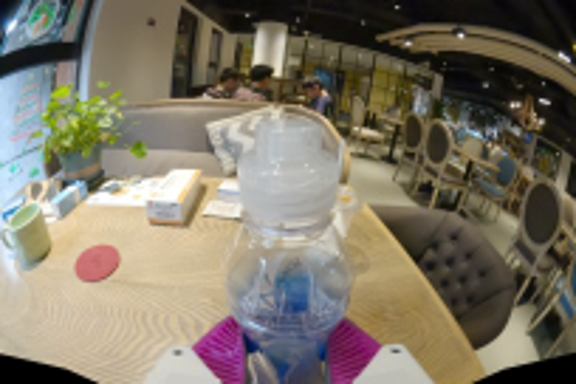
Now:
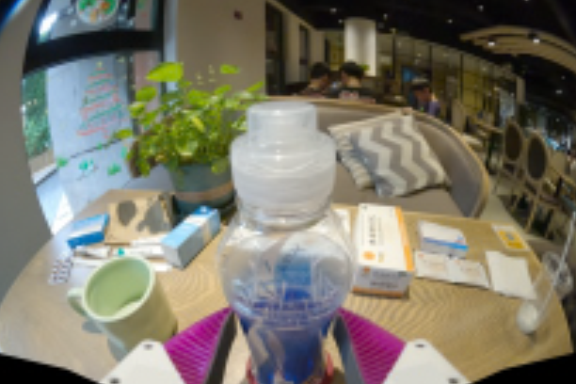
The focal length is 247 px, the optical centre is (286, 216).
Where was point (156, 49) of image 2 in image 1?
[75, 59]
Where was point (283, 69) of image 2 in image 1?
[191, 72]
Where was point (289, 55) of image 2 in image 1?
[198, 58]
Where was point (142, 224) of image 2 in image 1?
[44, 197]
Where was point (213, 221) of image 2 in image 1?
[82, 190]
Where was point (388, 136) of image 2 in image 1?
[255, 128]
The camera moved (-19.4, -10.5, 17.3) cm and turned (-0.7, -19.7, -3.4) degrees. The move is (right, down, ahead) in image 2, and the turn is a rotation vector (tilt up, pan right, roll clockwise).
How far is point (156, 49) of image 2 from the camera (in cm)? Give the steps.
In image 1: (75, 59)
Lens distortion: too large to triangulate
Estimated depth ~ 127.7 cm
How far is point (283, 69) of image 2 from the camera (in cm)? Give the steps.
In image 1: (191, 72)
Lens distortion: too large to triangulate
Estimated depth ~ 402.3 cm
